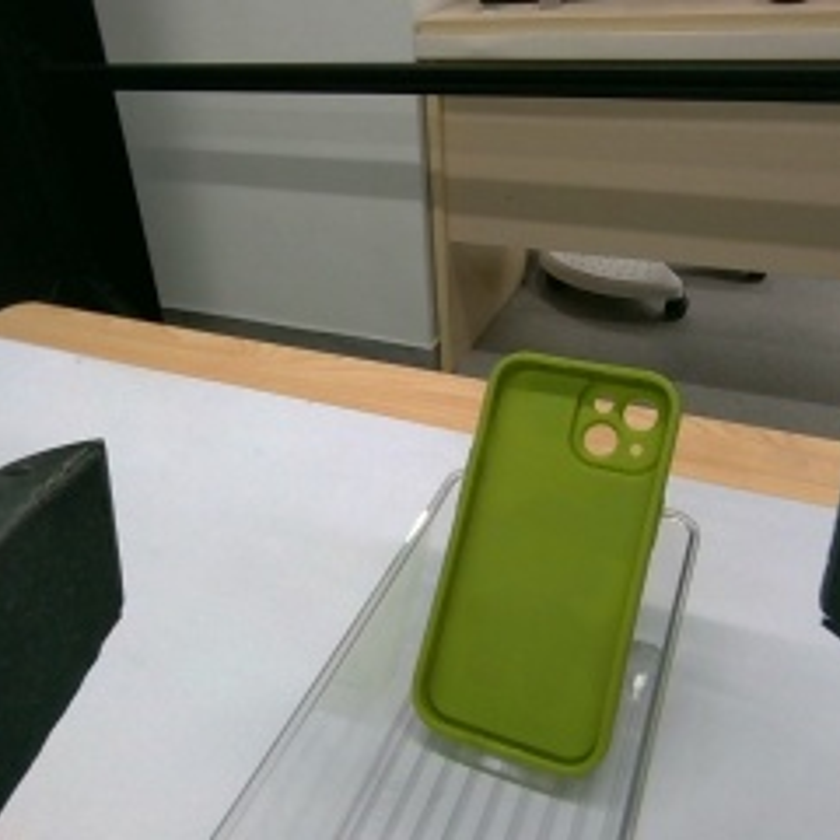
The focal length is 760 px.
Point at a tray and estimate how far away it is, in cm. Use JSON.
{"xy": [358, 778], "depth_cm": 28.2}
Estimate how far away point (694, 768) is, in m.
0.275
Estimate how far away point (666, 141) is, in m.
1.291
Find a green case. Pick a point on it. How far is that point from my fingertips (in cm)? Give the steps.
Where the fingertips would meet: at (461, 463), depth ~ 11.2 cm
Green case: at (523, 656), depth ~ 28.7 cm
Forward = object depth - fingertip depth = 28.7 - 11.2 = 17.5 cm
Right of the fingertips ~ 3.7 cm
Down from the fingertips ~ 8.3 cm
Distance = sqrt(forward**2 + right**2 + down**2) = sqrt(17.5**2 + 3.7**2 + 8.3**2) = 19.7 cm
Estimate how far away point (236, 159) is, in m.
1.659
